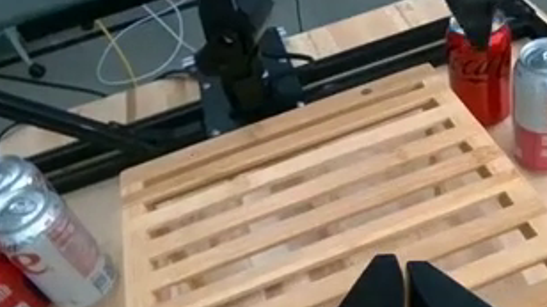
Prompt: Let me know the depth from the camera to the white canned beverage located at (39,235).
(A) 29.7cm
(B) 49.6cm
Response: (B)

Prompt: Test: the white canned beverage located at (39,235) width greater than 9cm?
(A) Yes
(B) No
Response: (B)

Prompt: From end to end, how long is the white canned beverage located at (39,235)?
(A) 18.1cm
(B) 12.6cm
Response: (B)

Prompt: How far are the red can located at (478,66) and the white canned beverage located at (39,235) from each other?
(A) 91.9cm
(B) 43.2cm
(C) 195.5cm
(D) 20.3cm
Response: (B)

